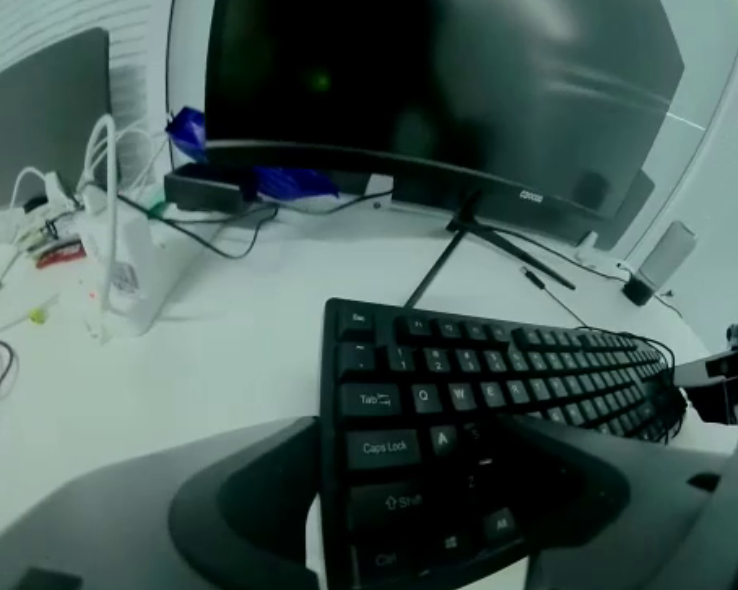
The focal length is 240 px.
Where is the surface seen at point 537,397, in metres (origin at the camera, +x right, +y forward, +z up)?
(0.084, 0.101, -0.053)

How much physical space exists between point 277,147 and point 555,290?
0.389m

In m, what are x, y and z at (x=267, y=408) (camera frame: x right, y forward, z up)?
(-0.068, 0.150, -0.074)

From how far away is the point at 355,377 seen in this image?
0.103 m

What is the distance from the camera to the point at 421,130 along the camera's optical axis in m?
0.158

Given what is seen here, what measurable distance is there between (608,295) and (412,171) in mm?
470

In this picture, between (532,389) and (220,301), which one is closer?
(532,389)

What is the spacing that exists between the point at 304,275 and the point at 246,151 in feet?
0.416

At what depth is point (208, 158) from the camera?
0.428ft

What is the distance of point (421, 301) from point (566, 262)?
36.8 cm

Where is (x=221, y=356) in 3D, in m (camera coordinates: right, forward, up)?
(-0.109, 0.169, -0.044)

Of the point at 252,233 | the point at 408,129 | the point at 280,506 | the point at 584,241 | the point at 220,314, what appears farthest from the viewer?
the point at 584,241

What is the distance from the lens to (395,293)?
0.245 meters

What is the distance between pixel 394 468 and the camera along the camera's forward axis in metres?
0.081

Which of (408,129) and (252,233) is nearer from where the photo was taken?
(408,129)

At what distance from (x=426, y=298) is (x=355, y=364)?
0.160m

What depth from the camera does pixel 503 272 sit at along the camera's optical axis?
1.011 feet

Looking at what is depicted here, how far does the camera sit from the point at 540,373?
0.111m

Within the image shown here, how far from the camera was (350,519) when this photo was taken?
0.067 m

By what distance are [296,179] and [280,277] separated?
11.1cm

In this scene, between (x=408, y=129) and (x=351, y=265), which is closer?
(x=408, y=129)

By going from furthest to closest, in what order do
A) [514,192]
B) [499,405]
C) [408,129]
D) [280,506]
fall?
[514,192] > [408,129] > [499,405] > [280,506]

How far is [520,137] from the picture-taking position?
0.178 meters
